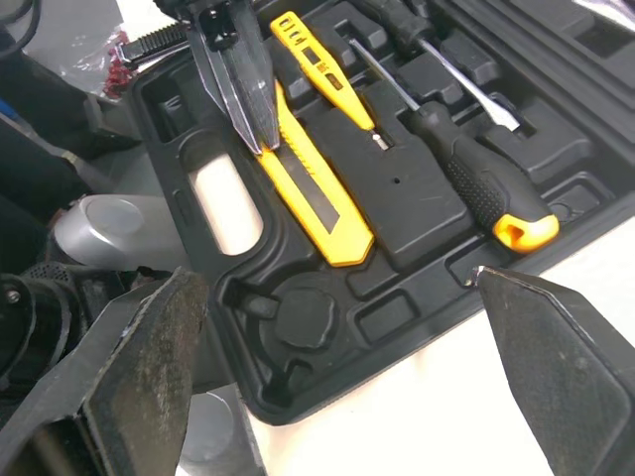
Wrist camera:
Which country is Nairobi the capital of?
Kenya
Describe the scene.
A black molded tool case lies open on a pale surface, holding yellow and black hand tools. A dark robotic gripper reaches in from the top, and two more gripper fingers show at the lower corners.
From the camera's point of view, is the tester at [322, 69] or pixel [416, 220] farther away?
the tester at [322, 69]
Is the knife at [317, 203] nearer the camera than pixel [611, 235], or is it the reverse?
pixel [611, 235]
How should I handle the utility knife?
Keep the blade retracted when it's not in use, and hold it by the handle.
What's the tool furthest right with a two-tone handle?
It's a screwdriver with a black handle that has an orange-yellow end.
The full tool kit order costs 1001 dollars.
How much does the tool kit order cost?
1001 dollars
